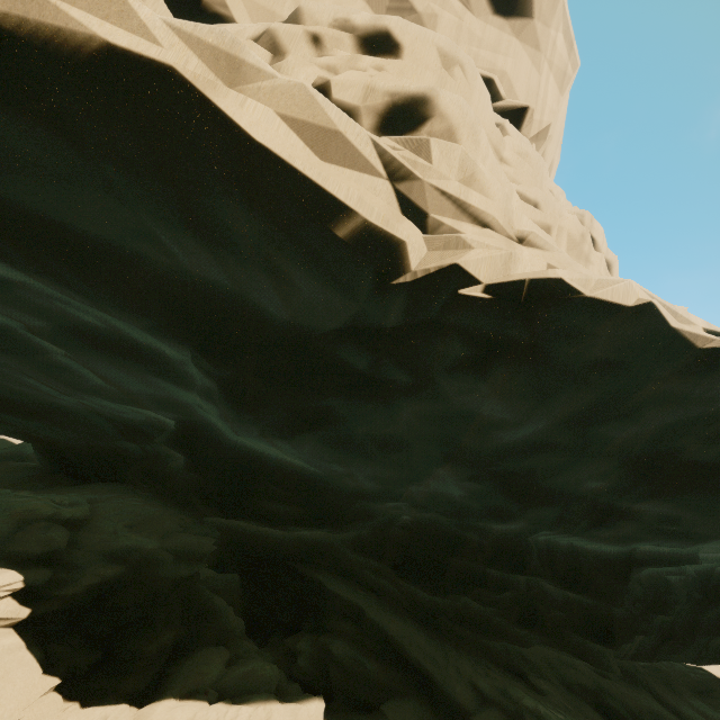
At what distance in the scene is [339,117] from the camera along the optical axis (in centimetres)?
414

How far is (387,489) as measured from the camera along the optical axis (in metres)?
8.67

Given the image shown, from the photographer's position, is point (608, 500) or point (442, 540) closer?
point (608, 500)

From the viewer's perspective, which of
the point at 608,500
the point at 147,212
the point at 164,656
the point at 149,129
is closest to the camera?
the point at 149,129

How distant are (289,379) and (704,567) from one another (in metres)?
14.6

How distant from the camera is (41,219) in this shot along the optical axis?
3975 mm

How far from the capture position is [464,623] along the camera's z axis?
11844mm

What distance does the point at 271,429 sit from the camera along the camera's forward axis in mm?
6246

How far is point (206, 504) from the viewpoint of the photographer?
30.8 ft

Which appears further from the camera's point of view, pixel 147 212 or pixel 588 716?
pixel 588 716

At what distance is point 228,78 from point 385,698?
1286 cm

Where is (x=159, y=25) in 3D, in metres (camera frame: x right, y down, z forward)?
(-1.76, -2.94, 3.16)

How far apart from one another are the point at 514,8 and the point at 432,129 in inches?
731

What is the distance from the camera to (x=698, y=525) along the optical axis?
7184 mm

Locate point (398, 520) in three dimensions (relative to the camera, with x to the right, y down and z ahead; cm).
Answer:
(118, 486, 1091)

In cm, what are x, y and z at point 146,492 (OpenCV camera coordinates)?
(-581, 360, 980)

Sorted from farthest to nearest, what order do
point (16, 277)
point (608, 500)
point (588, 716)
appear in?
point (588, 716) → point (608, 500) → point (16, 277)

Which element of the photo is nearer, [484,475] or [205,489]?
[484,475]

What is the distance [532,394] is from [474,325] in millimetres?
1365

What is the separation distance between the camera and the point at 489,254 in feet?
14.8

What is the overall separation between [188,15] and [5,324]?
1221 centimetres

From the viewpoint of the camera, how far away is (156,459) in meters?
10.4

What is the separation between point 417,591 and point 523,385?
393 inches
